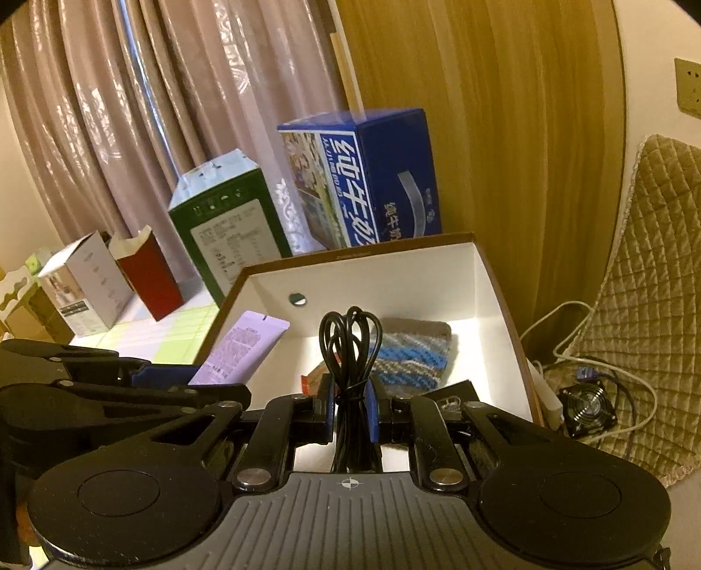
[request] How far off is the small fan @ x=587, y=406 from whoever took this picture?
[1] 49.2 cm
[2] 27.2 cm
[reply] [1]
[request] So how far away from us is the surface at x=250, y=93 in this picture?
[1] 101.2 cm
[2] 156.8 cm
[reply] [1]
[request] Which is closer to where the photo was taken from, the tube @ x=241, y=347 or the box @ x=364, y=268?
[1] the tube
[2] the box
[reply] [1]
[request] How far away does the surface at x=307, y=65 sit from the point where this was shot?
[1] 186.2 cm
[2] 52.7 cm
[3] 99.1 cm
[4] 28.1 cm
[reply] [3]
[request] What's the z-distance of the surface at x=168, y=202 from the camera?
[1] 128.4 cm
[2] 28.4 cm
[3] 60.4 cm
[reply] [1]
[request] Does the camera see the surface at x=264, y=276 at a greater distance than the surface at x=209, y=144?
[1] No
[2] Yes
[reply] [1]
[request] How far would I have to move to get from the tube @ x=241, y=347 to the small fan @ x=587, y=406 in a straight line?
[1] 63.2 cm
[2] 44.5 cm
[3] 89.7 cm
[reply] [1]
